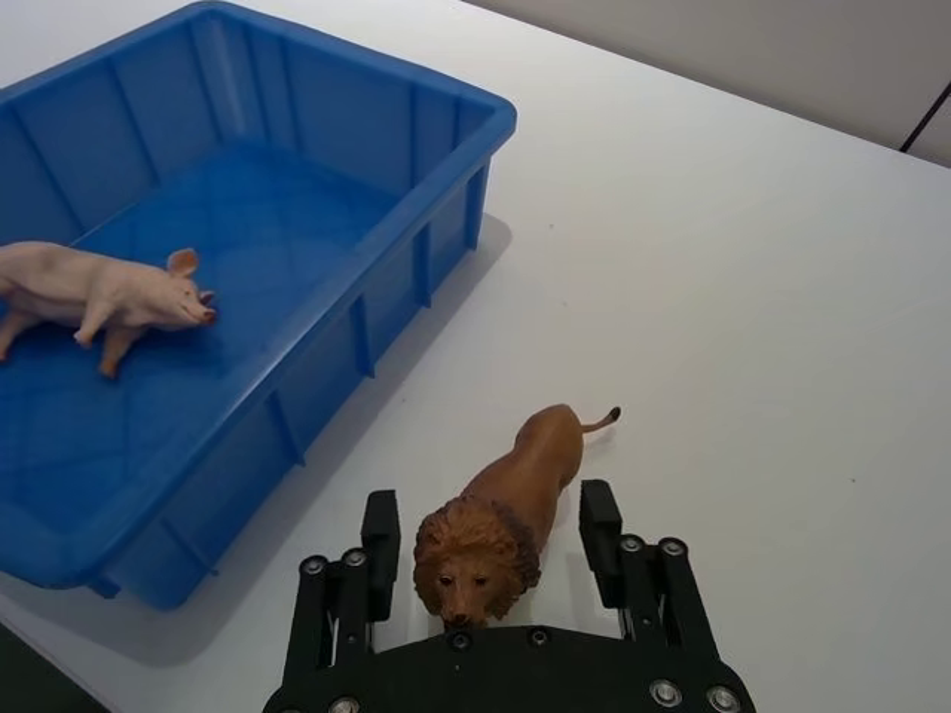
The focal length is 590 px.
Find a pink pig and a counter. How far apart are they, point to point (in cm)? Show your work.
Pink pig: pixel (91, 288), depth ≈ 22.2 cm
Counter: pixel (745, 299), depth ≈ 29.7 cm
Offset in the image plane ≈ 28.5 cm
Depth offset = 29.7 - 22.2 = 7.5 cm
Total distance = √(offset in the image plane² + depth offset²) = √(28.5² + 7.5²) = 29.5 cm
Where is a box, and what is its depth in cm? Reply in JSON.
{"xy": [491, 121], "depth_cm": 25.0}
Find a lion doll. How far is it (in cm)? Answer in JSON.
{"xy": [497, 526], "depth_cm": 14.4}
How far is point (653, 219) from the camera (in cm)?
33.1
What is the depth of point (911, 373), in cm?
27.5
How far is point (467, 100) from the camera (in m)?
0.261
